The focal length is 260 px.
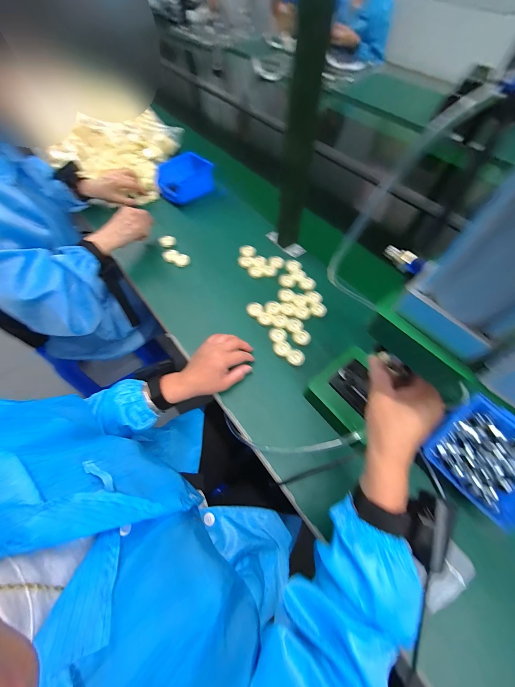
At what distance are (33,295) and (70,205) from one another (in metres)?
0.42

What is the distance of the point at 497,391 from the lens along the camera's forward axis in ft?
0.65

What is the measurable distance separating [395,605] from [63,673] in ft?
0.84

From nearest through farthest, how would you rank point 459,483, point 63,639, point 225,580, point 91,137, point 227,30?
point 63,639, point 225,580, point 459,483, point 91,137, point 227,30

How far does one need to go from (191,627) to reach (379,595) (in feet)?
0.55

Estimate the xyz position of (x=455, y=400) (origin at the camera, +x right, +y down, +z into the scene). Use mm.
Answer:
(343, 98, 447)

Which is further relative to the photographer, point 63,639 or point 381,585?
point 381,585

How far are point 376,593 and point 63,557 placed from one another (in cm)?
26.7

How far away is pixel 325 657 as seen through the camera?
23.0 centimetres

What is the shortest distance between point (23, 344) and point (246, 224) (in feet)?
2.50

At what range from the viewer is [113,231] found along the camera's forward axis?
55.2cm

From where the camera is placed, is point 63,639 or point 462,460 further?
point 462,460

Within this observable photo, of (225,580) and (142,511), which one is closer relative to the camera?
(142,511)

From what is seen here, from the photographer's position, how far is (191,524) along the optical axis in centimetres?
31.1

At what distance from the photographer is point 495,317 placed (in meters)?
0.18

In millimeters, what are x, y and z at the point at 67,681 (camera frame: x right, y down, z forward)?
(-101, 178, 137)

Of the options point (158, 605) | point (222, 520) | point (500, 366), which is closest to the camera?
point (500, 366)

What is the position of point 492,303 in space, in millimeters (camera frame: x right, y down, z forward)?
(160, -27, 174)

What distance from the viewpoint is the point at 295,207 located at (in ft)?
2.04

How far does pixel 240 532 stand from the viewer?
47.2cm

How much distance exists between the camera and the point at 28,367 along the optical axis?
2.570 feet

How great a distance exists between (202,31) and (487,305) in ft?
8.56

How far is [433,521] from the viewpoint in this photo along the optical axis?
10.27 inches
